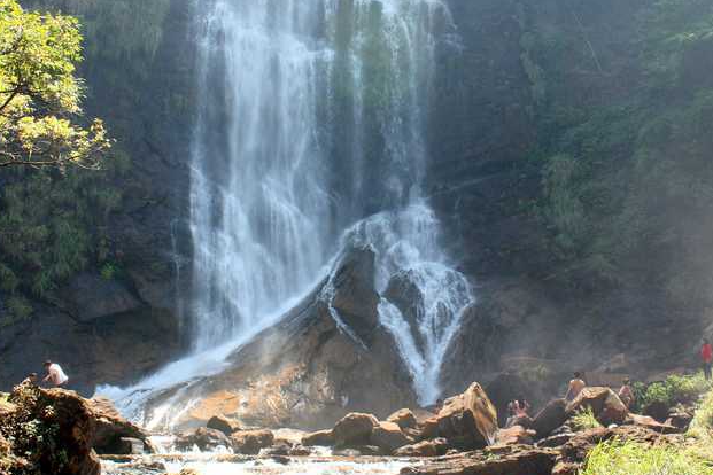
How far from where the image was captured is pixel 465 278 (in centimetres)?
2992

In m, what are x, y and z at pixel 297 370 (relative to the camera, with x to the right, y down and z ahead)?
(-1.82, 4.12, 25.41)

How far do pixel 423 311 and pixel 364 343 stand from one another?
9.90ft

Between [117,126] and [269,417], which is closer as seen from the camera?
[269,417]

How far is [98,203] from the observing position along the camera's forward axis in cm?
2950

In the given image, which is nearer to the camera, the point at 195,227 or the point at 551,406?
the point at 551,406

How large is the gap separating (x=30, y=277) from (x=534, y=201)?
18.8 m

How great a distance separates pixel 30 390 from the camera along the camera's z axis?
12641mm

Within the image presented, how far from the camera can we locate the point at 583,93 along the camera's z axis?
34.2 meters

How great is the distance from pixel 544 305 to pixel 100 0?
21.5 meters

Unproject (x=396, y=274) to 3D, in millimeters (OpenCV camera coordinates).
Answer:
(1490, 1360, 29739)

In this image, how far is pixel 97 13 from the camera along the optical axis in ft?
106

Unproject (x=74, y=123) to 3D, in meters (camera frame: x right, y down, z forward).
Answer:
(-11.28, -4.58, 32.03)

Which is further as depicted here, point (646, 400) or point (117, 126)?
point (117, 126)

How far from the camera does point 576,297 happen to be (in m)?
28.7

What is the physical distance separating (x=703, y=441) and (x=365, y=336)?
14.5m

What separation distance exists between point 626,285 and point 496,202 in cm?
643

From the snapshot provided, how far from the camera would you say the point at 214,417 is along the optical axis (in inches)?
871

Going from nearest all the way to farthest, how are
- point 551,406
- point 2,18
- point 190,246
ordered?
point 2,18 < point 551,406 < point 190,246

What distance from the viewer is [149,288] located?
1129 inches

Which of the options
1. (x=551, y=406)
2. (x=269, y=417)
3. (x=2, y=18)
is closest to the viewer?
(x=2, y=18)

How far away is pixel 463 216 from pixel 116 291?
13.7 metres

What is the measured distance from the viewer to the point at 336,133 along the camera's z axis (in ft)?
112
